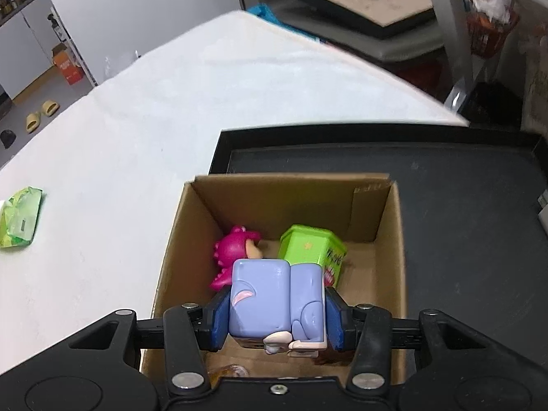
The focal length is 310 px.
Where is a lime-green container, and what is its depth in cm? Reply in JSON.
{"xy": [311, 249], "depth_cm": 21.7}
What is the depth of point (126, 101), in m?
0.47
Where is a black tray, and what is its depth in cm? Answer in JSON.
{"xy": [476, 214], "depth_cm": 26.3}
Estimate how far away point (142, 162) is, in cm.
37.6
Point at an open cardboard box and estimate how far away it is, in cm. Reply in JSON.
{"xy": [295, 198], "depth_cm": 21.7}
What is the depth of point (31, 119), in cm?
136.2
